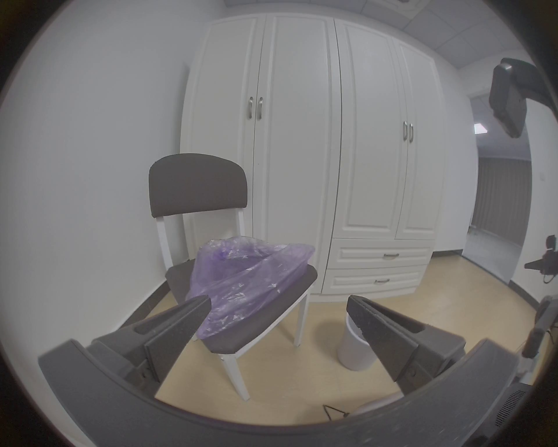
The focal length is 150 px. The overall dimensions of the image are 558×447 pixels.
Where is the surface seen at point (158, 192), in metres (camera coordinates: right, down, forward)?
(-0.363, -0.096, 0.376)

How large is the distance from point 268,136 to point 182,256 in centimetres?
95.6

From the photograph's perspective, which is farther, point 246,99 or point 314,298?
point 314,298

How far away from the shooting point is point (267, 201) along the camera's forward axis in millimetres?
703

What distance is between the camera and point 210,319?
0.228 metres

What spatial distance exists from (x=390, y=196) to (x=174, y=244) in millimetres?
1326

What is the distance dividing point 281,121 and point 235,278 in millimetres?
655

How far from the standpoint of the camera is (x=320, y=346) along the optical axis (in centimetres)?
57.6

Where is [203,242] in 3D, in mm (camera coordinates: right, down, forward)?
(-412, 100, 768)

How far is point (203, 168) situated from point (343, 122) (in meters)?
0.638

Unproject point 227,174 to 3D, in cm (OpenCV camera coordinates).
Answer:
(-20.4, -19.8, 56.1)

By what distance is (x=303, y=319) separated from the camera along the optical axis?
0.533 meters

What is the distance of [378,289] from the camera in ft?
2.723

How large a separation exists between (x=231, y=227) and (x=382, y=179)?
2.631ft

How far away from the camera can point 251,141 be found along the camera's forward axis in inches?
24.72

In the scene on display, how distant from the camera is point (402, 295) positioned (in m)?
0.848

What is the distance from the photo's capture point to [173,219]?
86.0 cm

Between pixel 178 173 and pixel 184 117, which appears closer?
pixel 178 173

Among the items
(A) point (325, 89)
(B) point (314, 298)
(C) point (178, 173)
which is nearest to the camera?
(C) point (178, 173)

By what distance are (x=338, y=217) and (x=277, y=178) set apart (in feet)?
1.137

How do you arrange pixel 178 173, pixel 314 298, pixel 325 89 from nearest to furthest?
1. pixel 178 173
2. pixel 325 89
3. pixel 314 298

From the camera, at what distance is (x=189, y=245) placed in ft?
2.537

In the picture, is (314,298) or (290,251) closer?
(290,251)
